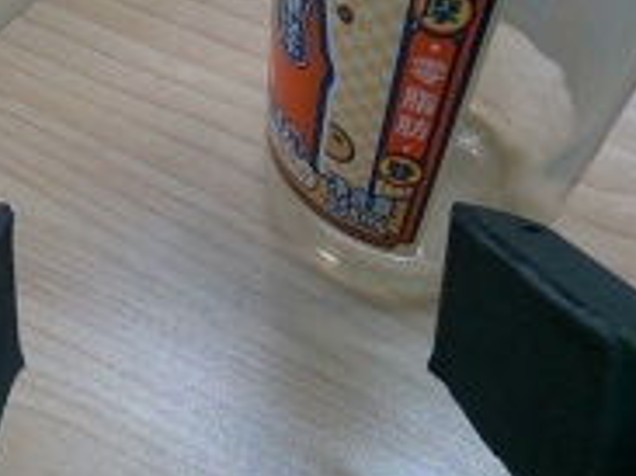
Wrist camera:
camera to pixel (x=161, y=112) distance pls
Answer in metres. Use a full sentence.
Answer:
In this image, the depth of pixel (x=161, y=112) is roughly 0.187 metres.
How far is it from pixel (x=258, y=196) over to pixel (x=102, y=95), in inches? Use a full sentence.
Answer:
Pixel (x=258, y=196) and pixel (x=102, y=95) sit about 2.0 inches from each other.
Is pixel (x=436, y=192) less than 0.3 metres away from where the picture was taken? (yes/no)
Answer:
yes
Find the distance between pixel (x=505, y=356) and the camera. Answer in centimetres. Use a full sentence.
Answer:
Looking through the camera, pixel (x=505, y=356) is about 9.1 centimetres away.
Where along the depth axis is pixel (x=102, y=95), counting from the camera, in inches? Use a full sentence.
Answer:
Pixel (x=102, y=95) is at a depth of 7.4 inches.
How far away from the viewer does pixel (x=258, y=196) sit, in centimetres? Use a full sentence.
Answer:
From where the picture was taken, pixel (x=258, y=196) is about 17.5 centimetres away.
